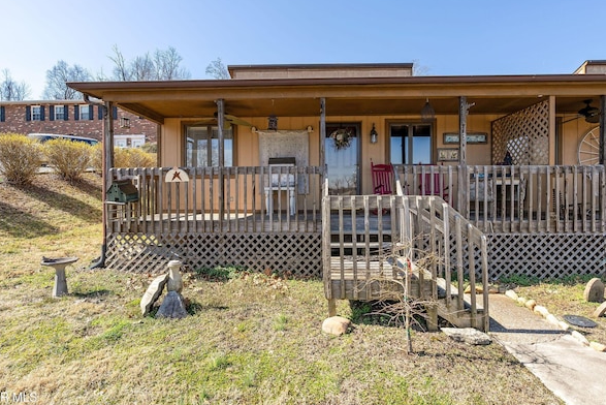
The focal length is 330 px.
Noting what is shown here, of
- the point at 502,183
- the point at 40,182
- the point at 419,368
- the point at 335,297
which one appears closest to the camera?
the point at 419,368

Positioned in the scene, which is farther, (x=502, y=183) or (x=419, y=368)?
(x=502, y=183)

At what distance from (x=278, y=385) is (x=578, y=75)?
6.07 metres

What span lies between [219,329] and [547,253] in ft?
16.3

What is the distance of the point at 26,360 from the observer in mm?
2856

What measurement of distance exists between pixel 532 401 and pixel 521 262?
3.51 meters

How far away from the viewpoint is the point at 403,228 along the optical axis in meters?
3.92

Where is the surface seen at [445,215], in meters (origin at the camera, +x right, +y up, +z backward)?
(1.37, -0.12, -3.16)

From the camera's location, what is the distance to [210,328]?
342 centimetres

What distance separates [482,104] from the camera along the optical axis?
6284 millimetres

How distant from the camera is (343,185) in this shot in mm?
7494

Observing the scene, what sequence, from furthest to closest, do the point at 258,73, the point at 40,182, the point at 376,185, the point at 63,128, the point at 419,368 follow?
the point at 63,128 > the point at 40,182 > the point at 258,73 > the point at 376,185 > the point at 419,368

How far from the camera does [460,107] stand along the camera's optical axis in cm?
544

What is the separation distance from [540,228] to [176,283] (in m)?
5.32

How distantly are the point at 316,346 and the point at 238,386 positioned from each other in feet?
2.65

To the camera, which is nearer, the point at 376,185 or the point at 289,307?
the point at 289,307

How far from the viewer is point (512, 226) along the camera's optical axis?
5.11 metres

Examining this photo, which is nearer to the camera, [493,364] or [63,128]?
[493,364]

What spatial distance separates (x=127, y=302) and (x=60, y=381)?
170cm

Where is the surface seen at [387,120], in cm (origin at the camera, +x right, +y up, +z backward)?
(187, 181, -727)

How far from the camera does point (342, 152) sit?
7427mm

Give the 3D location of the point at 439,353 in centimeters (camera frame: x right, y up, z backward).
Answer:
(115, -127, -280)

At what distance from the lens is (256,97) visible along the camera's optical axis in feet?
18.2
